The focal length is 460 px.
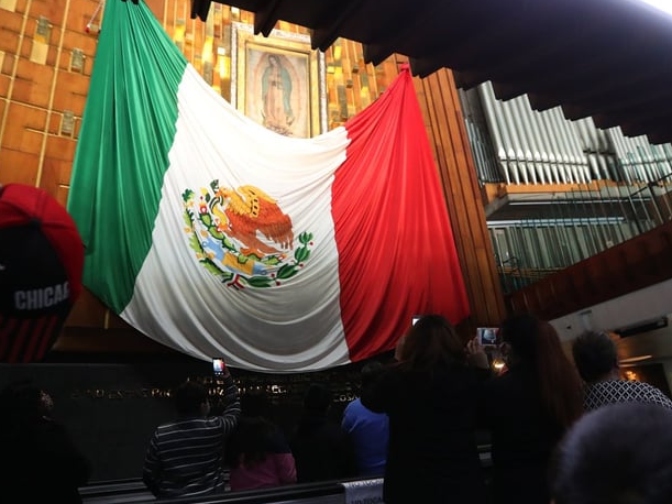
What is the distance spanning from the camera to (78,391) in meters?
3.31

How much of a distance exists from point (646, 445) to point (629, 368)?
874 centimetres

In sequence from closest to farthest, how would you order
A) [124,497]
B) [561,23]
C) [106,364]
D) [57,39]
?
1. [561,23]
2. [124,497]
3. [106,364]
4. [57,39]

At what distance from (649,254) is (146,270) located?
420cm

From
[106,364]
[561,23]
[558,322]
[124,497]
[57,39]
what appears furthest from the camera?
[558,322]

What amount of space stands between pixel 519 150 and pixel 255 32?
7382mm

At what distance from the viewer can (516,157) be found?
7.88 meters

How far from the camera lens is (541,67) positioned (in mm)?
1758

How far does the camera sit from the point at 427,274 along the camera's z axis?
4362 mm

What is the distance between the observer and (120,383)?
11.3 feet

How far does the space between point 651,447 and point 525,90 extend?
1751 millimetres

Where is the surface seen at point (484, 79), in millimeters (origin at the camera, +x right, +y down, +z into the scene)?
(598, -687, 1854)

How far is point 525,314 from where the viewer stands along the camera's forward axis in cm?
146

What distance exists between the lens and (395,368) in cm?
143

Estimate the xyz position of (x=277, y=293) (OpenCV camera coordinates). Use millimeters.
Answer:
(-478, 346, 3790)

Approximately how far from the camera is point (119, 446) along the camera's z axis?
10.8 ft

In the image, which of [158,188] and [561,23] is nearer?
[561,23]

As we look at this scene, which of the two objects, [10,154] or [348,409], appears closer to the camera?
[348,409]

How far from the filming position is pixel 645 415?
476 millimetres

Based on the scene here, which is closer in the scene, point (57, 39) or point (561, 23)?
point (561, 23)

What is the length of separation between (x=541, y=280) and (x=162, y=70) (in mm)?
4434

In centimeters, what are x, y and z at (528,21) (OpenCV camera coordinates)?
(64, -76, 154)

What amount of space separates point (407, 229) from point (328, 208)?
822mm
